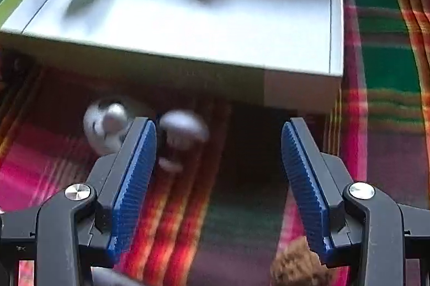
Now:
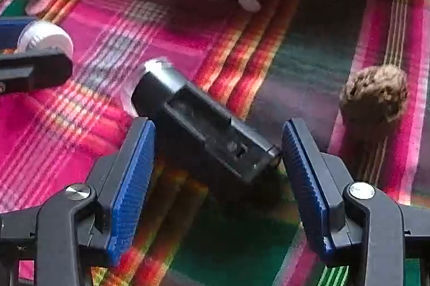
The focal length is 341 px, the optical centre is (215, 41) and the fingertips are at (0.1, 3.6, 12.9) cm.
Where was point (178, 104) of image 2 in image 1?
out of view
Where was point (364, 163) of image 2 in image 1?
out of view
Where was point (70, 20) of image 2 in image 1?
[0, 183]
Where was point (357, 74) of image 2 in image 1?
[285, 253]
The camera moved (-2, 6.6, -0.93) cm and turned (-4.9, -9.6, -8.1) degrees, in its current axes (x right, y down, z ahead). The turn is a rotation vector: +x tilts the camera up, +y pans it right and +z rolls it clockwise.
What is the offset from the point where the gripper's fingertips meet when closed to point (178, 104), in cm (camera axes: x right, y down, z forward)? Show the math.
Match in image 1: out of view, so can't triangulate
Depth by eye ≈ 12.5 cm
Right of the camera = (x − centre x) × depth ÷ focal length = (178 − 215) × 12.5 ÷ 341 = -1.4 cm
Down from the camera = (y − centre y) × depth ÷ focal length = (104 − 41) × 12.5 ÷ 341 = 2.3 cm
From the fingertips = (right, down, depth) − fingertips = (-1.4, 2.3, 12.5) − (0.1, 3.6, 12.9) = (-1.5, -1.3, -0.4) cm
Between the fingers? maybe
